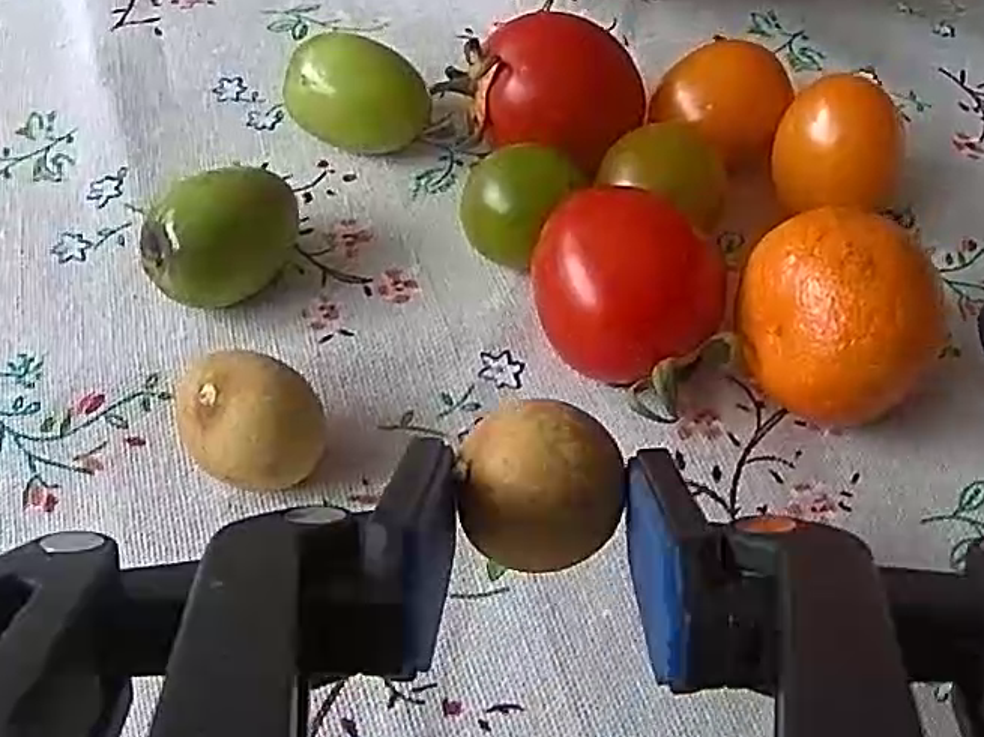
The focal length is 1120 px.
The green fruit seen at x=215, y=239, as compared with the small orange fruit seen at x=842, y=314, is found further to the left in the image.
Since the red tomato seen at x=625, y=273 won't move, the small orange fruit seen at x=842, y=314 must go to the left in the image to meet it.
